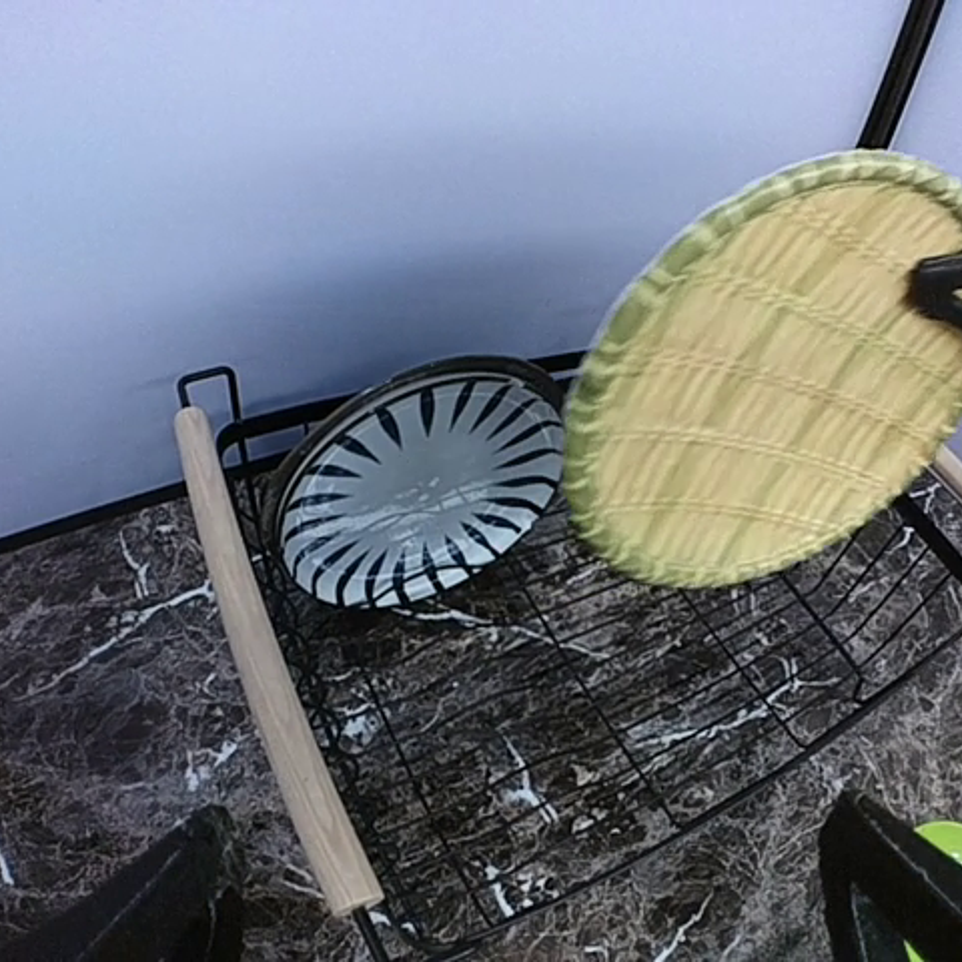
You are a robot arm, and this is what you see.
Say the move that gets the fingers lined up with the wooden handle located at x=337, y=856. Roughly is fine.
left by 0.06 m, down by 0.10 m
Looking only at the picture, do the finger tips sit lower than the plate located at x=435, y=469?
yes
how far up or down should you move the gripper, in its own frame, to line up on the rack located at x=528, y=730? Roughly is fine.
down by 0.25 m
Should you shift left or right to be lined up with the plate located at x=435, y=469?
left
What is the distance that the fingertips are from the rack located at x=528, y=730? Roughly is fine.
approx. 0.37 m
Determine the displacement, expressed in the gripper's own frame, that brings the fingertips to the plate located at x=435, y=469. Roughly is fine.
left by 0.06 m, down by 0.08 m, forward by 0.33 m
